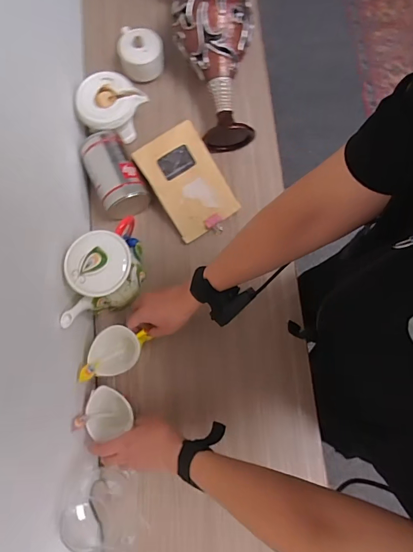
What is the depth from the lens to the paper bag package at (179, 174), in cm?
73.7
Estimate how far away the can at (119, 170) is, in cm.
73.7
